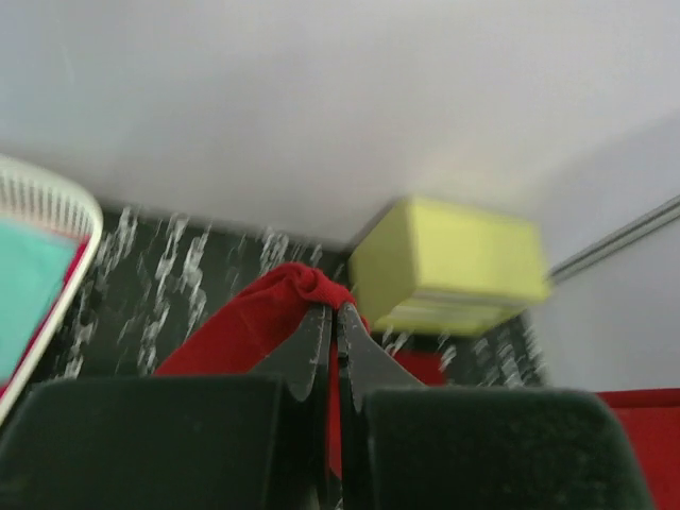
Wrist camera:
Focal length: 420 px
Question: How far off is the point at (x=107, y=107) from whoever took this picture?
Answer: It's 0.484m away.

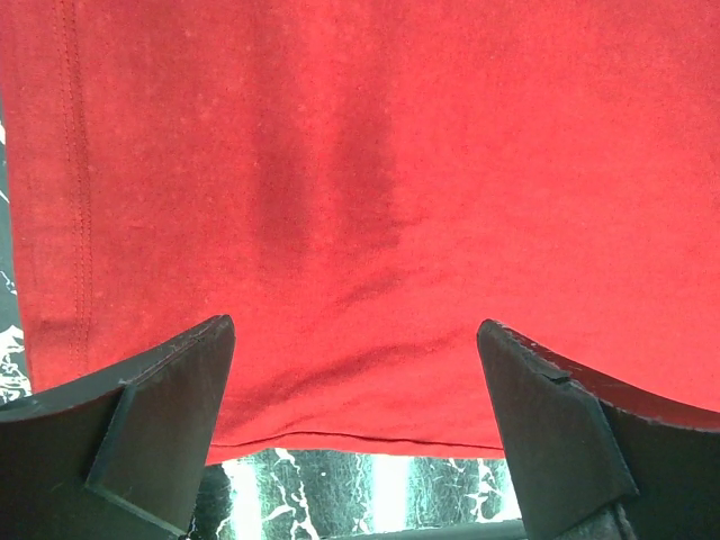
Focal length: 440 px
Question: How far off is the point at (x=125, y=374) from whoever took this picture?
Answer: It's 0.092m away.

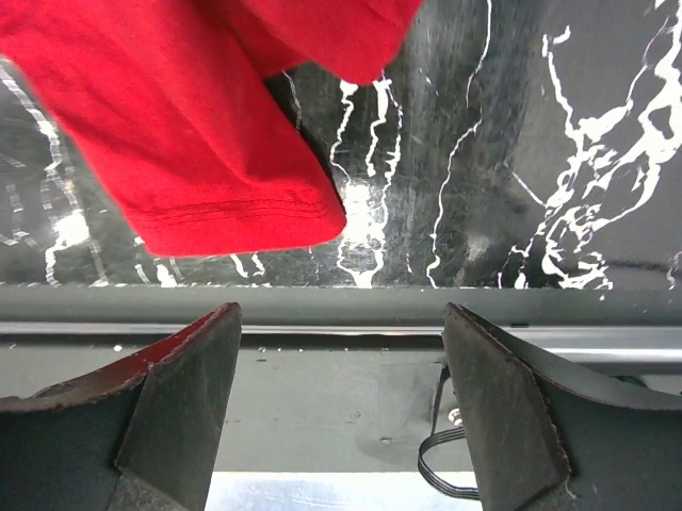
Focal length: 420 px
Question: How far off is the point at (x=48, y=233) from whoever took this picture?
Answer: It's 0.206m away.

